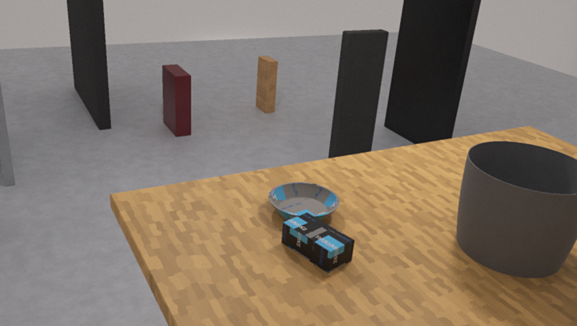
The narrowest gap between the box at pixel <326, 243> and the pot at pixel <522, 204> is 7.6 inches.
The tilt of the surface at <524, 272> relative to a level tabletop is 80 degrees.
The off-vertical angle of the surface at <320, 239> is 90 degrees.
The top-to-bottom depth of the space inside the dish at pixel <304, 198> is 0.9 inches.
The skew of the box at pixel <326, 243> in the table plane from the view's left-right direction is 47 degrees.
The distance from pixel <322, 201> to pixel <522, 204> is 14.1 inches.
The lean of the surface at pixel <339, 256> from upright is 0 degrees.
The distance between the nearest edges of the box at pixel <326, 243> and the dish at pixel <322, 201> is 0.2 inches.
